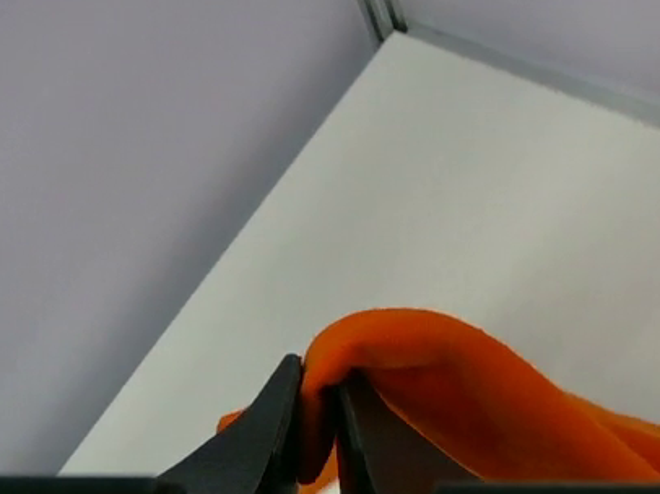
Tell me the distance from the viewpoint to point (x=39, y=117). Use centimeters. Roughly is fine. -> Approximately 47 centimetres
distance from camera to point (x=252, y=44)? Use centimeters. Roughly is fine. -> Approximately 59 centimetres
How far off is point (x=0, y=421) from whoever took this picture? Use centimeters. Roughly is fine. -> Approximately 56 centimetres
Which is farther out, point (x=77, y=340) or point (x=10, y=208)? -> Point (x=77, y=340)
